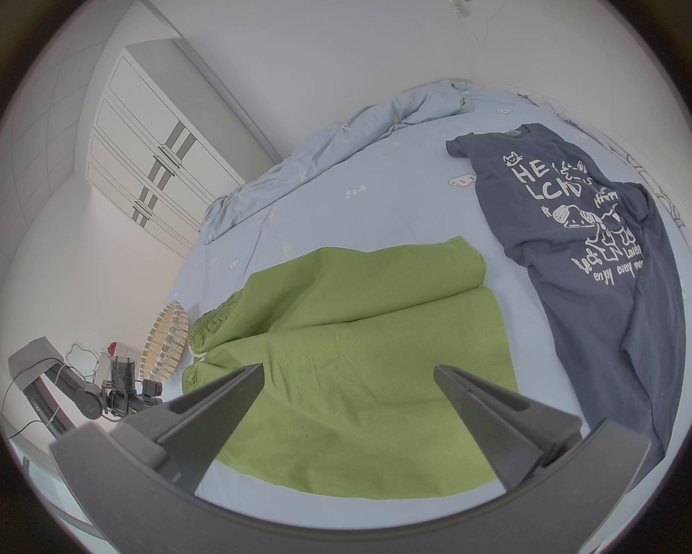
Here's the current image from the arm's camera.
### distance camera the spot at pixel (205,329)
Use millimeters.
309 millimetres.

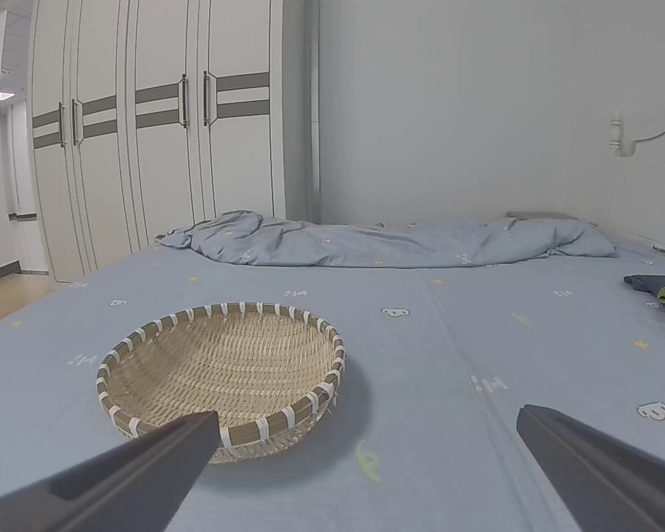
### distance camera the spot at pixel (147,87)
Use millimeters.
1298 millimetres.

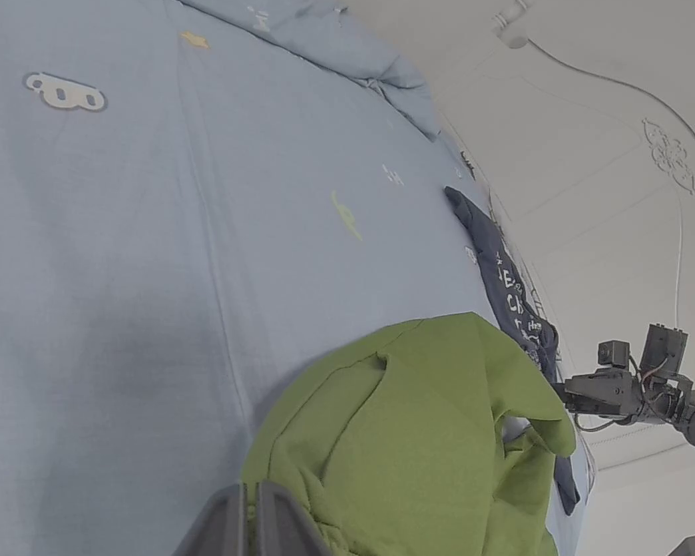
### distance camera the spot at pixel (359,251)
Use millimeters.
303 millimetres.

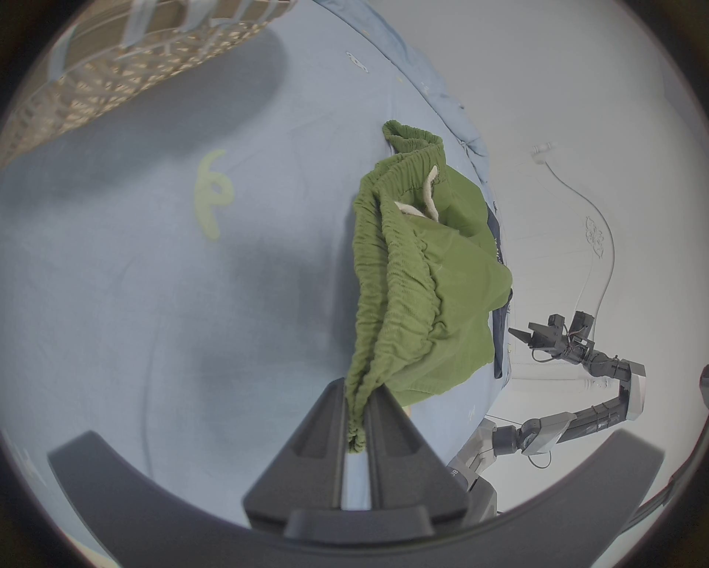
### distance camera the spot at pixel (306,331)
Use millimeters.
109 millimetres.

